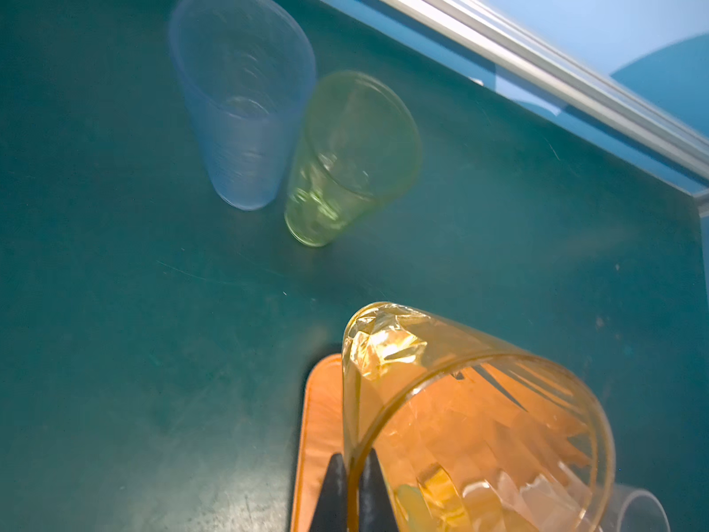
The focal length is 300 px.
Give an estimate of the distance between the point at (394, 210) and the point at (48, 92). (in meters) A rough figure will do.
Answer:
0.34 m.
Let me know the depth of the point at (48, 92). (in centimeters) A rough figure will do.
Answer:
27 cm.
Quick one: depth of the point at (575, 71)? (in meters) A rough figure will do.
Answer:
0.41 m.
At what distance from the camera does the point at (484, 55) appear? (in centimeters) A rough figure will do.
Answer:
39 cm.
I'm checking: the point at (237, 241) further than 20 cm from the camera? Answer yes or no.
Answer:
Yes.
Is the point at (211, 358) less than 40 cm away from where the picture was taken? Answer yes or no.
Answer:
Yes.
